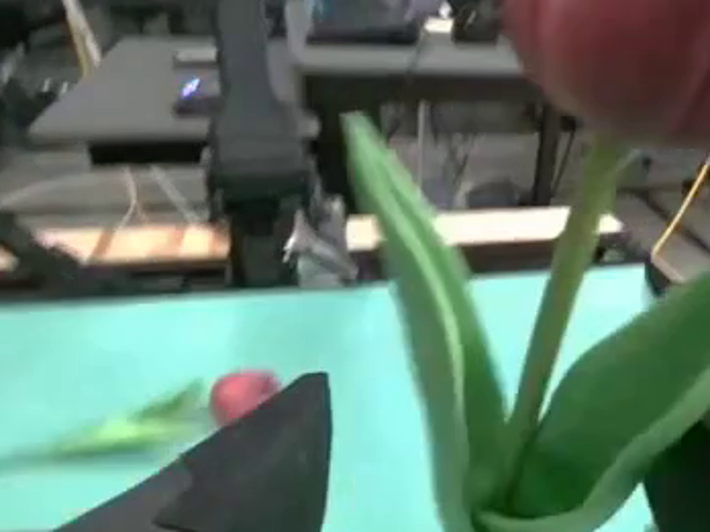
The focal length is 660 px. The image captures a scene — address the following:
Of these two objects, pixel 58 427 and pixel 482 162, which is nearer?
pixel 58 427

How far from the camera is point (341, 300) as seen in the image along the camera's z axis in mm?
590

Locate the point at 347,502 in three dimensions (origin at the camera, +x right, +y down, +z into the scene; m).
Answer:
(-0.003, 0.141, 0.395)

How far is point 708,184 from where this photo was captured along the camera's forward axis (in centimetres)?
317.9

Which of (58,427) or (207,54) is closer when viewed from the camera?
(58,427)

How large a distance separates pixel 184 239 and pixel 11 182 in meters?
2.72

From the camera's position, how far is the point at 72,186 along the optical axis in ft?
10.03

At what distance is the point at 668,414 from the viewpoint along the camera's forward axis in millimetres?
81

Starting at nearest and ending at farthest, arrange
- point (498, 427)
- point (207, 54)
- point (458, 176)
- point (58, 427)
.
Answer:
1. point (498, 427)
2. point (58, 427)
3. point (207, 54)
4. point (458, 176)

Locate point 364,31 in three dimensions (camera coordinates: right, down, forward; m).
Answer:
(0.016, -0.323, 0.928)

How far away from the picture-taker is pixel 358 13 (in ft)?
3.33

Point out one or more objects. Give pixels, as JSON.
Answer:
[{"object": "tulip stem", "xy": [541, 345]}]

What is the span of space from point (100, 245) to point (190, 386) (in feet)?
0.89

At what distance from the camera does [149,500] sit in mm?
66

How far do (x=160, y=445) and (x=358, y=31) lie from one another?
2.189 feet

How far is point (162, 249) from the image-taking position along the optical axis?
2.273 ft

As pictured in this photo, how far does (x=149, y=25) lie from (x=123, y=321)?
2873 millimetres

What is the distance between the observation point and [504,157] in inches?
125.30
